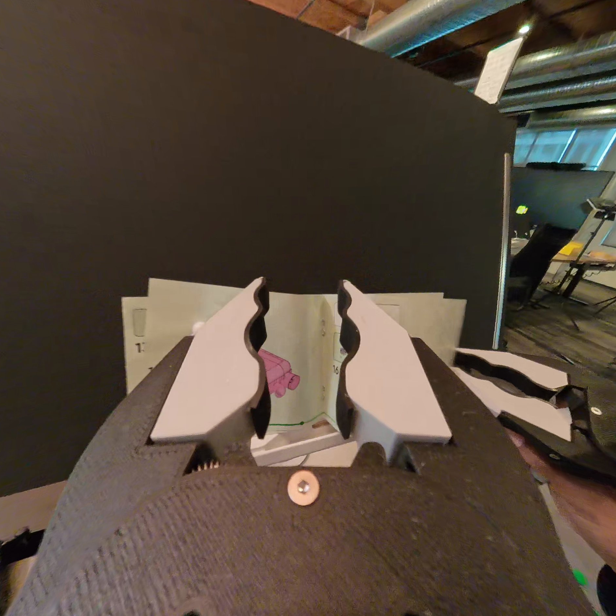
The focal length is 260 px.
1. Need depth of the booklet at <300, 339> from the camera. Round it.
8 in.
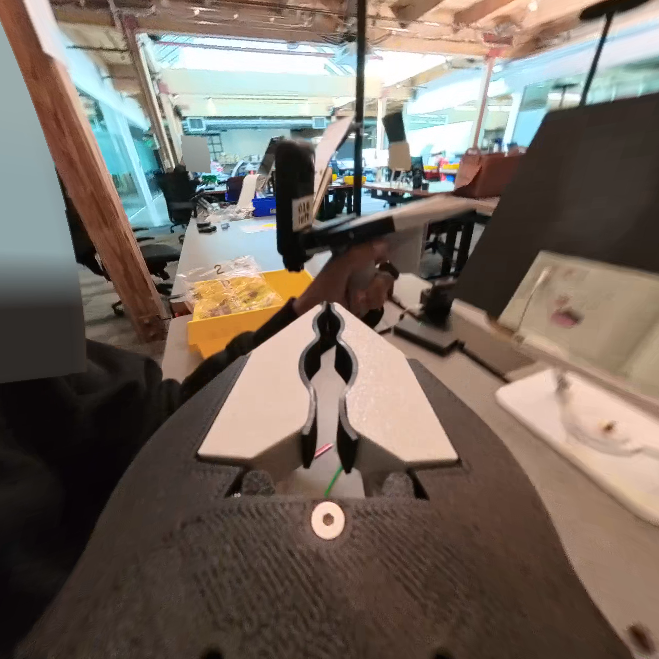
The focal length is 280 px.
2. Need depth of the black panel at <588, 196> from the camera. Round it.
13 in.
